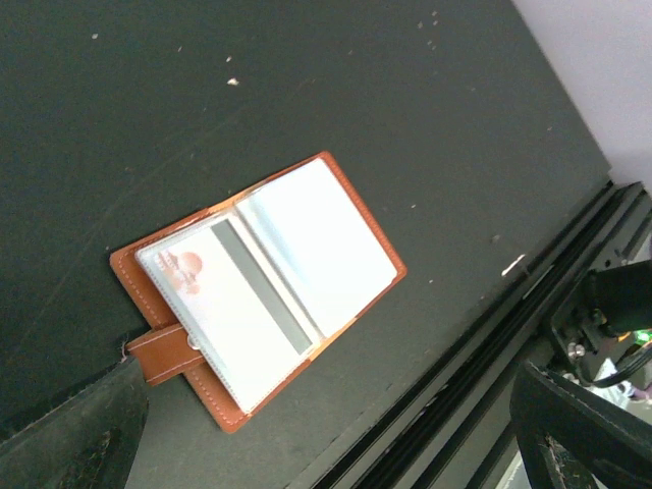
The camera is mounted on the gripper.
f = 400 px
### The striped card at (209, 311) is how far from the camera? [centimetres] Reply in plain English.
The range from the camera to the striped card at (209, 311) is 19.8 cm.

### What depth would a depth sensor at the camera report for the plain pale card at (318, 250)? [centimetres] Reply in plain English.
The plain pale card at (318, 250) has a depth from the camera of 24.5 cm.

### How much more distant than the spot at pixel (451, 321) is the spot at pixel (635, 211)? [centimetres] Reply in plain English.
The spot at pixel (635, 211) is more remote from the camera than the spot at pixel (451, 321) by 24.2 cm.

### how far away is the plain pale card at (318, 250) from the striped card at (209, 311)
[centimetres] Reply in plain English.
The plain pale card at (318, 250) lies at a distance from the striped card at (209, 311) of about 7.7 cm.

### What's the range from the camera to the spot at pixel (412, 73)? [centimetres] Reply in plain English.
The estimated depth of the spot at pixel (412, 73) from the camera is 37.2 cm.

